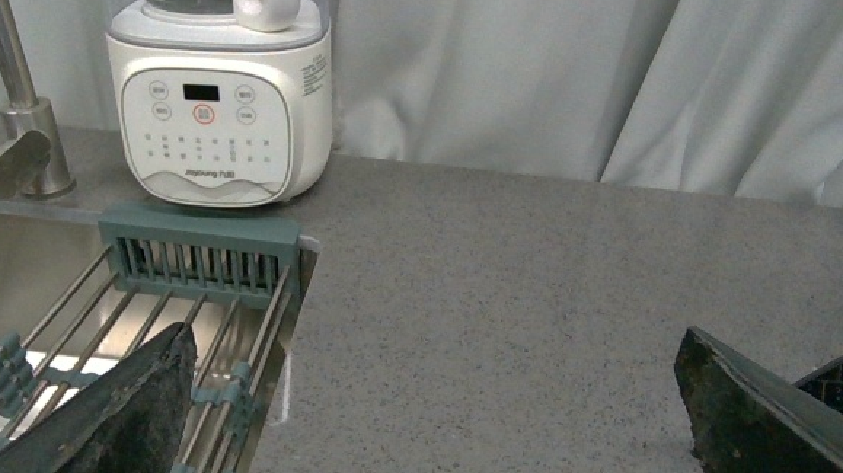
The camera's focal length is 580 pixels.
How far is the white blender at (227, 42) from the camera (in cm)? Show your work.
Actual span: about 18.7 cm
Opposite edges: (108, 42), (329, 42)
Apparent span = 329 - 108 = 221 px
Distance from the camera = focal length * actual span / apparent span = 580 * 18.7 / 221 = 49.1 cm
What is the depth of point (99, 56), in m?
0.657
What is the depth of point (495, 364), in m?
0.428
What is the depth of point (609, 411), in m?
0.399
